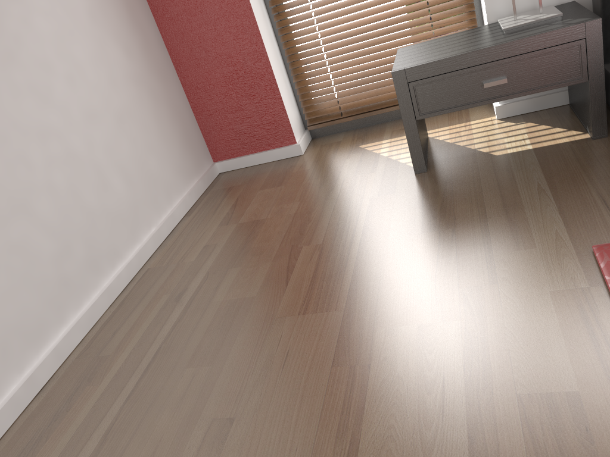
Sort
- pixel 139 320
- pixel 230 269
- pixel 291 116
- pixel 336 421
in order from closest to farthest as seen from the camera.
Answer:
pixel 336 421 < pixel 139 320 < pixel 230 269 < pixel 291 116

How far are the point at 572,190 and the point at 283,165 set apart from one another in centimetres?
144

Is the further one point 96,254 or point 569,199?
point 96,254

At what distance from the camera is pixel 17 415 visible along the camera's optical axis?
59.8 inches

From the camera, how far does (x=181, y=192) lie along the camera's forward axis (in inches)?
101

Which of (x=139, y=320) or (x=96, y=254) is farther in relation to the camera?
(x=96, y=254)

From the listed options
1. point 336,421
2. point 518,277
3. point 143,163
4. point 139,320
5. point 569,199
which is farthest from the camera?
point 143,163

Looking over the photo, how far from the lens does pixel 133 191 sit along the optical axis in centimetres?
222

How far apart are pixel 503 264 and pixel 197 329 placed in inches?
36.3

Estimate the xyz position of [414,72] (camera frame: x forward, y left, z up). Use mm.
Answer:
(1939, -403, 574)

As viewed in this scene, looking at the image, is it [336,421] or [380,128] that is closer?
[336,421]

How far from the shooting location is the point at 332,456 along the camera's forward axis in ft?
3.53

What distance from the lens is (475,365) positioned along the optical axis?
117 cm

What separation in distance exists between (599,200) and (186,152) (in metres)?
1.87

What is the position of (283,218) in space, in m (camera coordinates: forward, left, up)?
(2.16, 0.09, 0.04)

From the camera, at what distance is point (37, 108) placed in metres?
1.80

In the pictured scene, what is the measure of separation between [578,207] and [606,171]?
239mm

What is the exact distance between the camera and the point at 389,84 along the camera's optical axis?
2.69 meters

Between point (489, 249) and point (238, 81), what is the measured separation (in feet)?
5.39

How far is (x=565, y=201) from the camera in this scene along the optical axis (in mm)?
1631

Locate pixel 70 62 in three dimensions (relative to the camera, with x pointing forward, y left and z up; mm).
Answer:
(1992, 884, 628)

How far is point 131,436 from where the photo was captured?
1.31 metres

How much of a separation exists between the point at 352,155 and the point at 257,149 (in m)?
0.57
